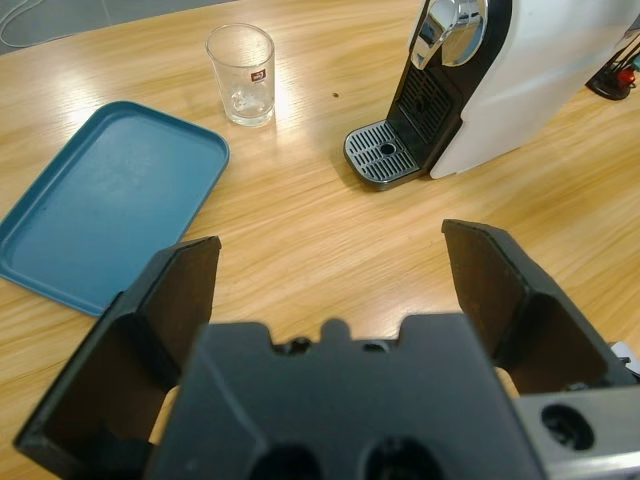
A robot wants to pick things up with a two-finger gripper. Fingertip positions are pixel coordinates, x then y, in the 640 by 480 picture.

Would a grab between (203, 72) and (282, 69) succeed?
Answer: Yes

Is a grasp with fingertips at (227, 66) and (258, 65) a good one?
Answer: No

